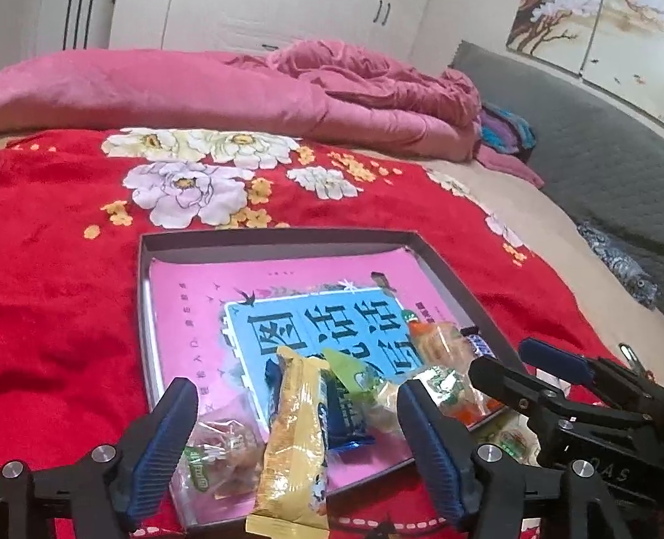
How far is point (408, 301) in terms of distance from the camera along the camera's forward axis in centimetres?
34.4

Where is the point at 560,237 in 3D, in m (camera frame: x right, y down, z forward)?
(0.673, -0.106, 0.849)

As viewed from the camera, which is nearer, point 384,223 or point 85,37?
point 384,223

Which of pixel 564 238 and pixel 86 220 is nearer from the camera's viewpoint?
pixel 86 220

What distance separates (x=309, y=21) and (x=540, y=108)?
5.767ft

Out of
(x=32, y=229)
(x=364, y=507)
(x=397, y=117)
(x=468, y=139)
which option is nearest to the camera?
(x=364, y=507)

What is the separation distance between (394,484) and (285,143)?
0.505 meters

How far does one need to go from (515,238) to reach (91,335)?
62.1 cm

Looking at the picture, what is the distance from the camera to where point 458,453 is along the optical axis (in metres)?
0.075

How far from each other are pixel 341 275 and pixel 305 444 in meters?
0.206

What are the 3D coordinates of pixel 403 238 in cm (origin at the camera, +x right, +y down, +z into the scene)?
(8.4, -3.6, 39.9)

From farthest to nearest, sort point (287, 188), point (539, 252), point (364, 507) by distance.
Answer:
point (539, 252) → point (287, 188) → point (364, 507)

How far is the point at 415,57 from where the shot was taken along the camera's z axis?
2535 mm

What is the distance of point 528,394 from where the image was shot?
13.7 cm

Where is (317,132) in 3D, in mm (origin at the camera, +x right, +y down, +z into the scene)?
(-26, -286, 678)

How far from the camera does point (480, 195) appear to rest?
0.810 meters

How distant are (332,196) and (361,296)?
0.549 feet

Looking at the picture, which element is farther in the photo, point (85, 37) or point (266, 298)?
point (85, 37)

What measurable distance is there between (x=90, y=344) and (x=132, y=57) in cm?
62.1

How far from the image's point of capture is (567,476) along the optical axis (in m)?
0.061

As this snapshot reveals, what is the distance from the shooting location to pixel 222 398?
20.4 centimetres

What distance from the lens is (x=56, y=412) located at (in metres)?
0.151

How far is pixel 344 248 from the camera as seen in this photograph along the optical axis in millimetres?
365
